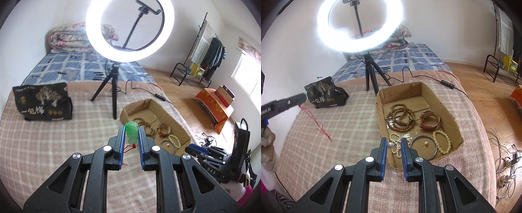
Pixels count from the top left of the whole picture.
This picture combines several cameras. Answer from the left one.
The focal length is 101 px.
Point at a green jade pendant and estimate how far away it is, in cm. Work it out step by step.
Pixel: (132, 134)
Edge pixels: (130, 120), (135, 144)
Size in the image = sqrt((135 - 130)^2 + (144 - 120)^2) = 25 px
Physical size: about 3.0 cm
Depth = focal length * physical size / size in the image = 101 * 3.0 / 25 = 12.1 cm
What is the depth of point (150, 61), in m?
1.815
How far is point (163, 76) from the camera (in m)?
1.831
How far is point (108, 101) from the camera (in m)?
0.447
